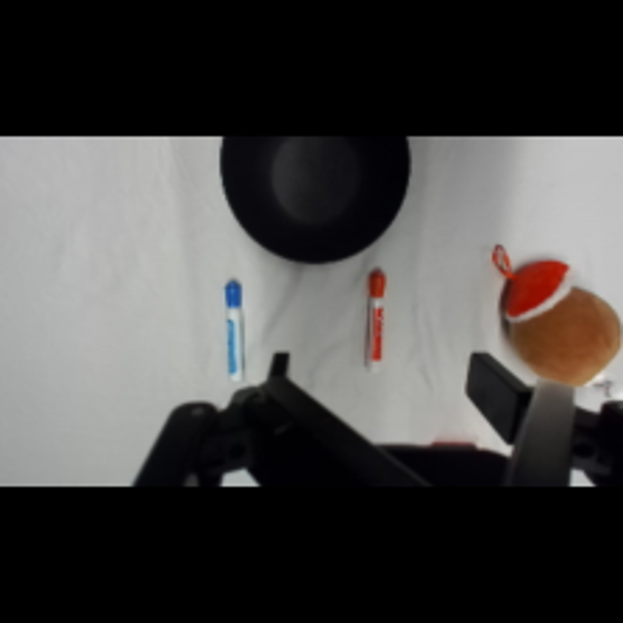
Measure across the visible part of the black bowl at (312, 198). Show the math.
True size ~ 16.7 cm
Opposite edges: (229, 200), (401, 200)
Size in pixels = 401 - 229 = 172 px
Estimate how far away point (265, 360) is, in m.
0.421
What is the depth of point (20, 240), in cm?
38.3
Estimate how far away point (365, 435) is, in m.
0.442
